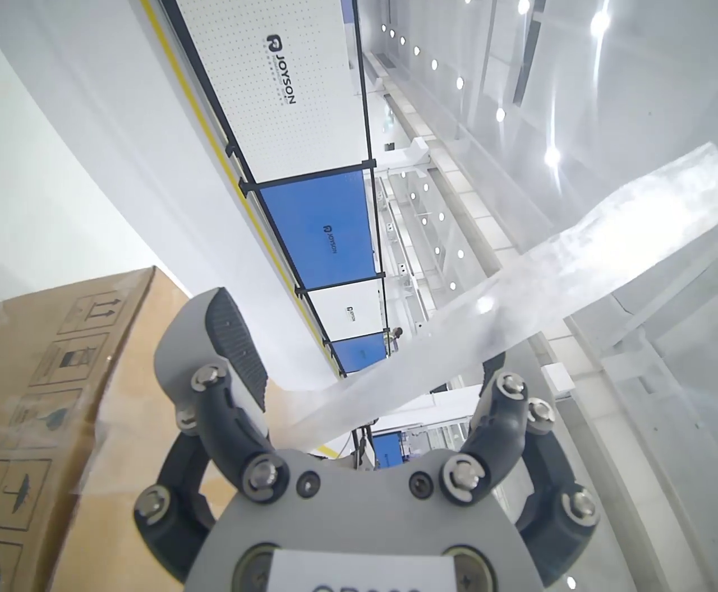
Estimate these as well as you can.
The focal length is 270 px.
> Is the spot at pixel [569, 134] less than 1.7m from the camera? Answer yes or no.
no
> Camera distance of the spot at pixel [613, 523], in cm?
Roughly 375.5cm.
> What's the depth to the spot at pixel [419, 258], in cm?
The camera is 711.8cm from the spot at pixel [419, 258].
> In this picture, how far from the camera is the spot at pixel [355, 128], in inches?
Roughly 82.2in from the viewpoint.
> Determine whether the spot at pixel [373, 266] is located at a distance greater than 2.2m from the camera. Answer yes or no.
yes
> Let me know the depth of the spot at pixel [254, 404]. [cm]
Approximately 8.7cm.
